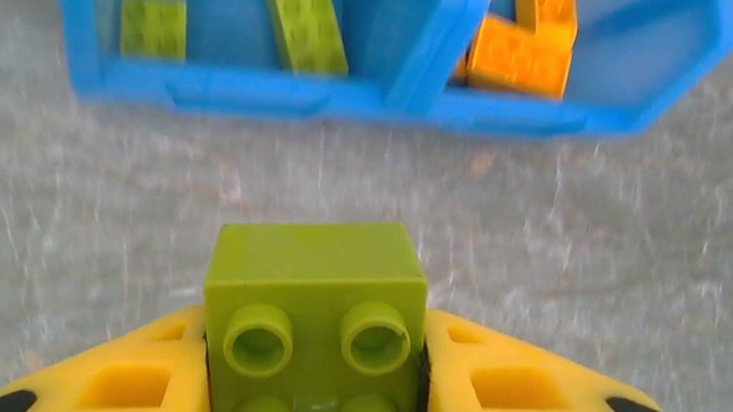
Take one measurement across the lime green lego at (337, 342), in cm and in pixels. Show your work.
Physical size ≈ 3.2 cm
Opposite edges: (207, 342), (422, 342)
Apparent size = 422 - 207 = 215 px
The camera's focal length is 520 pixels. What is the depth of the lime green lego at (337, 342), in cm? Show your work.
Depth = focal length · physical size / apparent size = 520 · 3.2 / 215 = 7.7 cm
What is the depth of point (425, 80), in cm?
23.8
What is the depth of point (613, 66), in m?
0.306
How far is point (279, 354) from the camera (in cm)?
7.5
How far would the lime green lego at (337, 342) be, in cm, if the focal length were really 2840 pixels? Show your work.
Depth = focal length · physical size / apparent size = 2840 · 3.2 / 215 = 42.3 cm
